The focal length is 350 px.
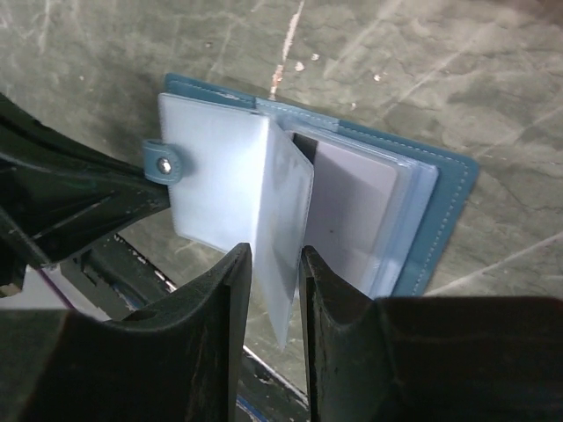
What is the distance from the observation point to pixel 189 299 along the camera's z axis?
86 millimetres

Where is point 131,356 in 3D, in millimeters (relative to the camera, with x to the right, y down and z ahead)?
(-20, 19, 45)

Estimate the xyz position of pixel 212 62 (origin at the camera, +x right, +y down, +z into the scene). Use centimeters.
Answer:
(-3.9, -7.5, 17.7)

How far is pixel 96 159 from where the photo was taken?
194 mm

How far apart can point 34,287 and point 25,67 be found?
0.305 meters

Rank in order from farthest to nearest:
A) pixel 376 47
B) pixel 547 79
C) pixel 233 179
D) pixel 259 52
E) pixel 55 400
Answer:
pixel 233 179, pixel 259 52, pixel 376 47, pixel 547 79, pixel 55 400

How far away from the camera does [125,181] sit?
193 mm

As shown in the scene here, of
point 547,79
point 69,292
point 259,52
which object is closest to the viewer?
point 547,79

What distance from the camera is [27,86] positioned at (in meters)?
0.284

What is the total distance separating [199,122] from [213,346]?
12.3 cm

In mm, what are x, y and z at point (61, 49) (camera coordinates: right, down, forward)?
(-159, -112, 240)

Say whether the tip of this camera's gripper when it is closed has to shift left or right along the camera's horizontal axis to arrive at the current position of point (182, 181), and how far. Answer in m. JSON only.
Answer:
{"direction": "left", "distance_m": 0.056}

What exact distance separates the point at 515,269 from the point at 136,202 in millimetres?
194

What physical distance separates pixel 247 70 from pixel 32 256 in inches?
5.71

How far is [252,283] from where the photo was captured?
22.6 cm

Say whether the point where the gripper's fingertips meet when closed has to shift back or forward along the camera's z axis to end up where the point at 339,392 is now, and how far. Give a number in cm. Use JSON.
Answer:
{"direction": "back", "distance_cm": 9.2}

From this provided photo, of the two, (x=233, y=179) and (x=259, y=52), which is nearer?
(x=259, y=52)

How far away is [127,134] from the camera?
0.236m

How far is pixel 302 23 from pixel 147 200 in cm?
13.1

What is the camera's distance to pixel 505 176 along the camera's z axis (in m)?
0.127

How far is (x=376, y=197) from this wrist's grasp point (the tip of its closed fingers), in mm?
47

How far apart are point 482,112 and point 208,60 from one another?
0.427 feet

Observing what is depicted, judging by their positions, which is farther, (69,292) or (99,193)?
(69,292)

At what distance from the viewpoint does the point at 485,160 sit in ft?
0.422

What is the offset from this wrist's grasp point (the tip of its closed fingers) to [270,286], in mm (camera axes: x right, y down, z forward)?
(-6, 21, 20)

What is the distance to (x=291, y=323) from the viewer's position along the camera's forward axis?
0.221 m

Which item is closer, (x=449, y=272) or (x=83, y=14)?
(x=449, y=272)
